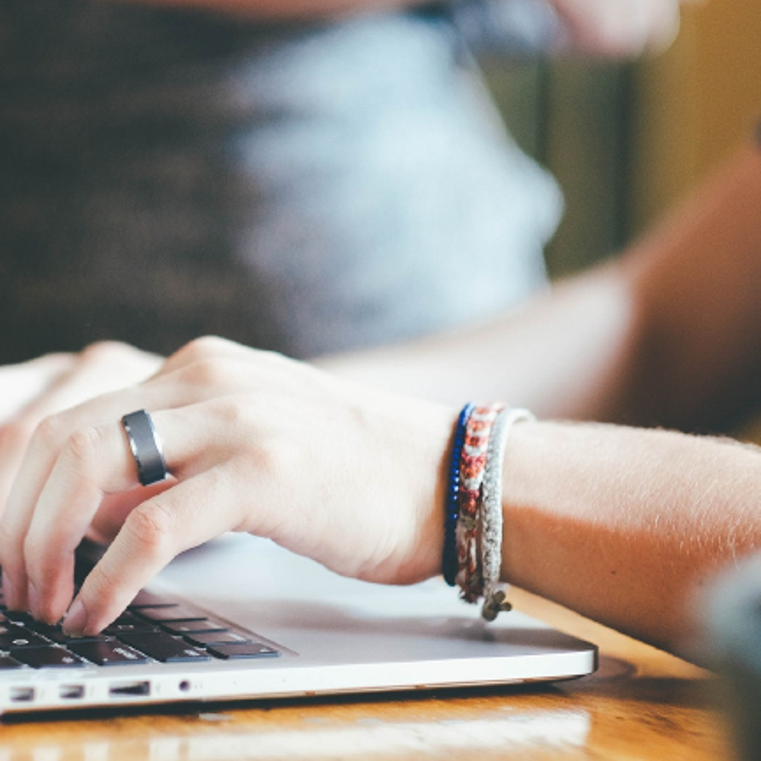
Question: What is the distance between the beaded bracelet at (478, 506) and the black keyboard key at (164, 647), measured point to point?
A) 5.6cm
B) 2.8cm
C) 11.3cm
Answer: C

Question: Give me a length estimate for the woven bracelet at (495, 515).
A) 6.1cm
B) 11.6cm
Answer: A

Question: Estimate how far from the lens the woven bracelet at (495, 515) is.
A) 99.9cm
B) 61.3cm
Answer: B

Question: Can u tell how long the black keyboard key at (164, 647) is
A) 1.3cm
B) 4.7cm
C) 2.4cm
D) 9.1cm
Answer: C

